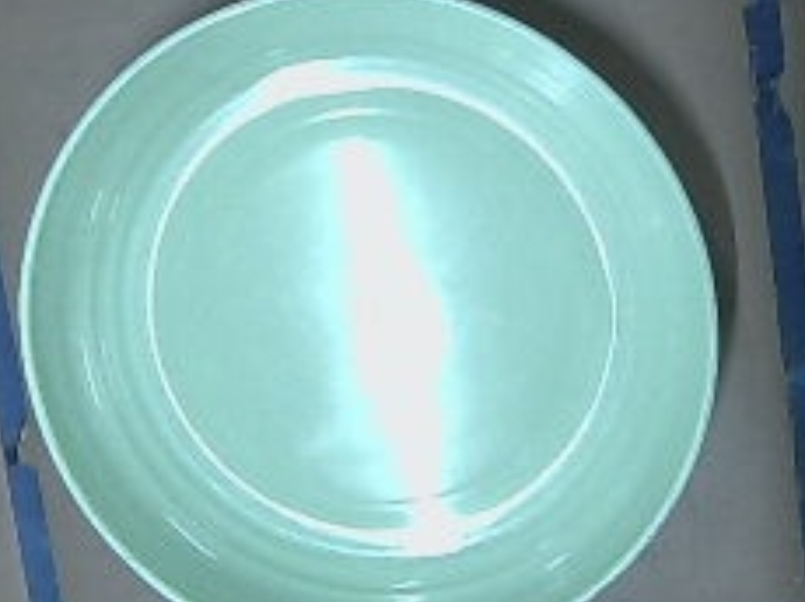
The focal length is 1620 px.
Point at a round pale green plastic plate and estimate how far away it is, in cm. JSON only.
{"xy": [369, 288], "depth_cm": 47.9}
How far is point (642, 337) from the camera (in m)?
0.469
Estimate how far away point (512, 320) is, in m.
0.475
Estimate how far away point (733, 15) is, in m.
0.459
